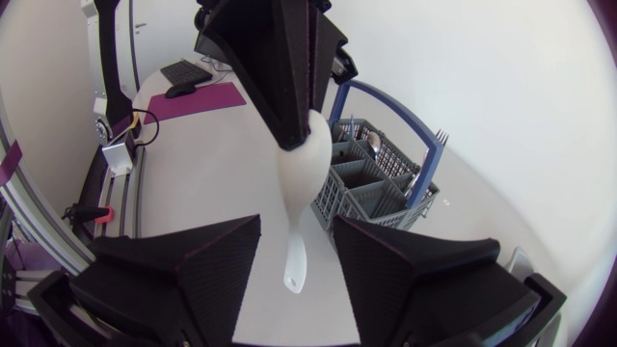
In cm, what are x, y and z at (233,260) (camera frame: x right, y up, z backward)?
(-2.9, -4.3, -8.6)

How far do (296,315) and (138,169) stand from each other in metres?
0.395

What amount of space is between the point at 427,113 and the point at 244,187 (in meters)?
0.691

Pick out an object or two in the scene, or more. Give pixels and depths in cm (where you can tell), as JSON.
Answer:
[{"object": "basket", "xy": [380, 178], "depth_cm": 31.0}, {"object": "spoon", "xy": [300, 183]}]

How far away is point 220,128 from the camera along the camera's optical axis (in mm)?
563

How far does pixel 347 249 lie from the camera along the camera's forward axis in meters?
0.090

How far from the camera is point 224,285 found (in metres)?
0.077

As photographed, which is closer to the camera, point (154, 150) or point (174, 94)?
point (154, 150)

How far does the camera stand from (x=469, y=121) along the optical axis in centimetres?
55.3

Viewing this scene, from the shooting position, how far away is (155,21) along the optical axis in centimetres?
174.9

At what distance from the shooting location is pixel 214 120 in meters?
0.591

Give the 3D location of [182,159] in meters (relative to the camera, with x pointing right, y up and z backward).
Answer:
(-0.265, 0.007, -0.448)

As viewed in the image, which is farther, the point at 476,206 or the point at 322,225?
the point at 476,206

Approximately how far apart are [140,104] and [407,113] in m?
0.862

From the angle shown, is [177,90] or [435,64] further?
[177,90]

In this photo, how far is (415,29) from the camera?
63.1 cm

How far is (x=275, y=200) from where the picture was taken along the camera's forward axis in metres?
0.393

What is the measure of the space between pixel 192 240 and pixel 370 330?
0.076m
